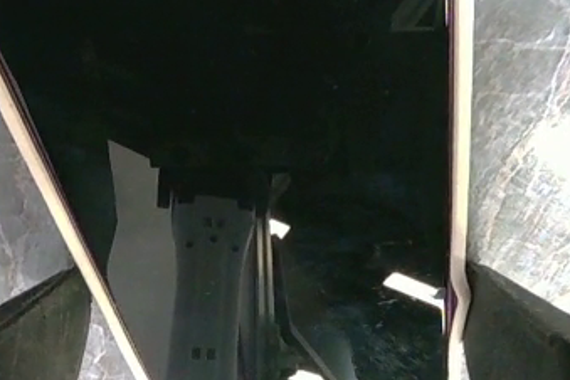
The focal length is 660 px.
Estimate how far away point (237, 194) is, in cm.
11.9
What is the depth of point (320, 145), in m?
0.11
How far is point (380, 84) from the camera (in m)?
0.10
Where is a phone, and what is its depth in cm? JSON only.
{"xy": [221, 44], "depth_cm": 10.0}
